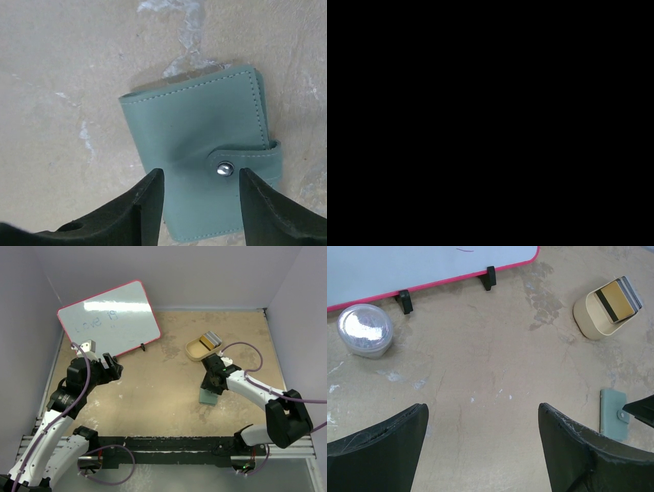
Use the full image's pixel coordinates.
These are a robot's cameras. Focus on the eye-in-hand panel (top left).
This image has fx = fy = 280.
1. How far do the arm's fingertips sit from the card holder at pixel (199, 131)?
23 millimeters.
